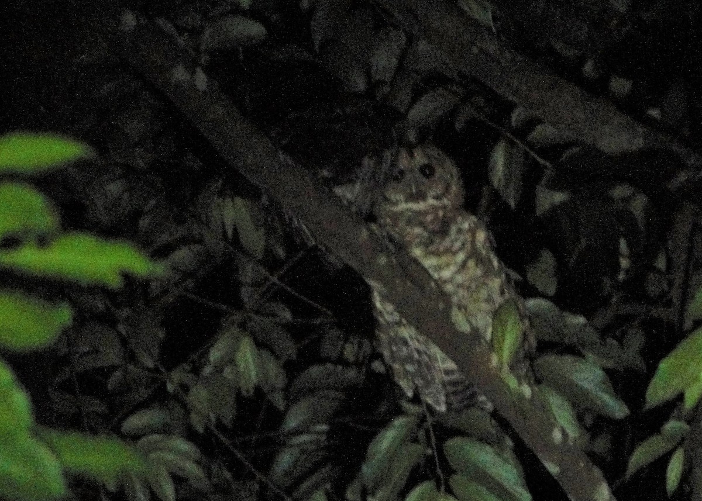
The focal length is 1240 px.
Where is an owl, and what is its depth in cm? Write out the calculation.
Pixel: (452, 268)
Edges: (429, 144), (446, 409)
Apparent span = √((446 - 429)² + (409 - 144)²) = 266 px
Actual span ≈ 36.9 cm
Distance from the camera = focal length · actual span / apparent span = 1240 · 36.9 / 266 = 172.0 cm
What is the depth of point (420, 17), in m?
1.288
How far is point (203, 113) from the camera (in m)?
1.109
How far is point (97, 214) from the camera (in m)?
1.637
